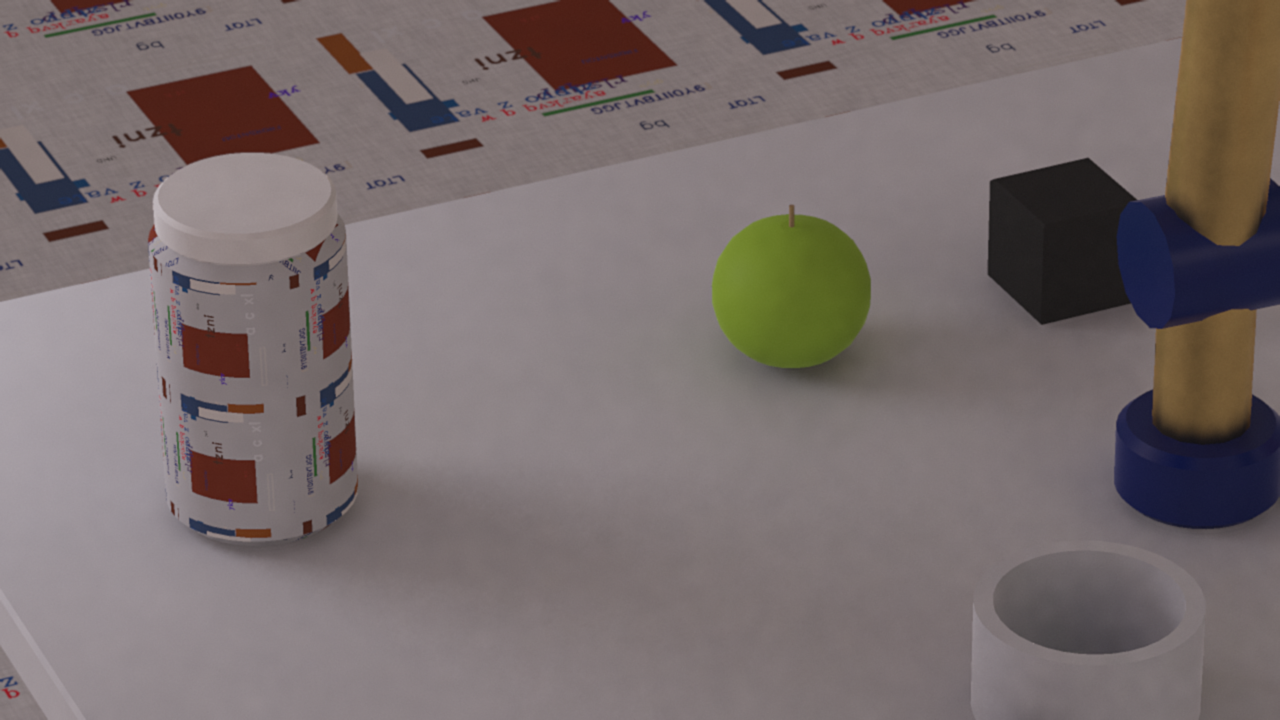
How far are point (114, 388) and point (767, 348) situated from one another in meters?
0.291

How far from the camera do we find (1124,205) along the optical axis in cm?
221.5

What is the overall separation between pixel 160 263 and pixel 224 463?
9.1 cm

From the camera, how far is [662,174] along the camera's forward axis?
2.358 m

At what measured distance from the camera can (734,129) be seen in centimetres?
375.2

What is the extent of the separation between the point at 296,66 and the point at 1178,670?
6.658 ft

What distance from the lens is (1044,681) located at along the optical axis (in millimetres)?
1906

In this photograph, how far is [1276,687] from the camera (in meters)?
1.968

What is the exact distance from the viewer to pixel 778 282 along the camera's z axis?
215.5cm

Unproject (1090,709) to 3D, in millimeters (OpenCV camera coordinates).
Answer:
(175, 136, 1907)

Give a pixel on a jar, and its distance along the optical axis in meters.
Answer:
[253,348], 2.016 meters

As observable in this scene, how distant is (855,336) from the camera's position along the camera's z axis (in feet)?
7.161

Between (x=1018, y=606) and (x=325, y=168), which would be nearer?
(x=1018, y=606)

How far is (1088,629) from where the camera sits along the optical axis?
1988 mm

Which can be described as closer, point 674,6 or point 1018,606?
point 1018,606

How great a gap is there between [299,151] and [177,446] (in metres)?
1.684

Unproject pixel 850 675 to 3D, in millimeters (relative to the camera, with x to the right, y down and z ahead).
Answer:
(85, 127, 1980)

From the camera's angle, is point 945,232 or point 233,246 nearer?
point 233,246
